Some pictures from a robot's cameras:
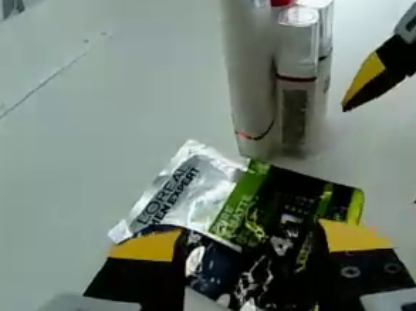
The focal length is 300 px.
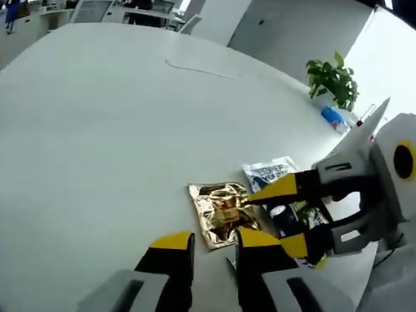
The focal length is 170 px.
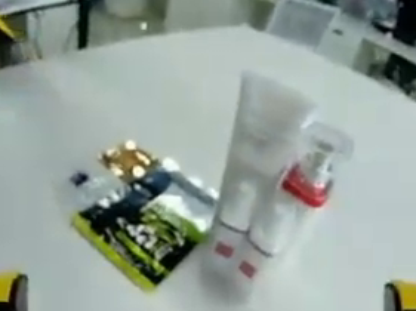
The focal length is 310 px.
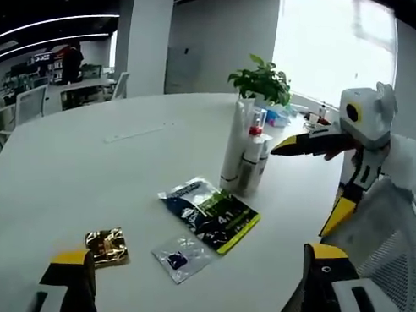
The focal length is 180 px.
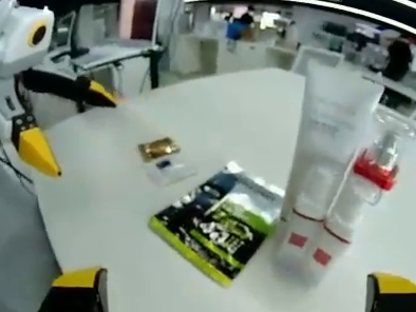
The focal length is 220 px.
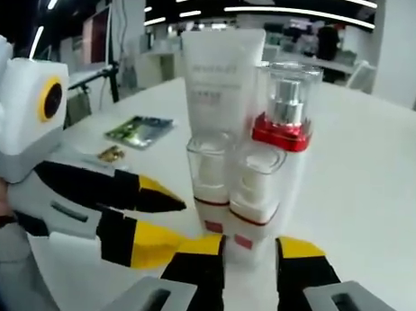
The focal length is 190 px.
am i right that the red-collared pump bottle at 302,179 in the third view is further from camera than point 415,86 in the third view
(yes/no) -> No.
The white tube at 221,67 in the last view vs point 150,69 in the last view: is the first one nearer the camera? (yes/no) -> Yes.
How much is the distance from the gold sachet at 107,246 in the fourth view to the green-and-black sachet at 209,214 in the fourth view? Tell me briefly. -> Around 17.5 centimeters, point to point.
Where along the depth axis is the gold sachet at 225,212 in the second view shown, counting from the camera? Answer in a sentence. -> It's about 15.5 centimeters away.
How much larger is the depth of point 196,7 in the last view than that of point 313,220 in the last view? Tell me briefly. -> Looks like 338.3 centimeters.
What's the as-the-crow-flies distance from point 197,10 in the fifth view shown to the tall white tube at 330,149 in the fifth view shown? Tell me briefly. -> Roughly 508.9 centimeters.
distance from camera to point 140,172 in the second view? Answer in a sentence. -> It's 15.2 centimeters away.
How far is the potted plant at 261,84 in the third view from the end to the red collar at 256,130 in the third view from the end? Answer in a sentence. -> I'd say 74.3 centimeters.
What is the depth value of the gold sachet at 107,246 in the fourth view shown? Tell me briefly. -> Close to 20.7 centimeters.
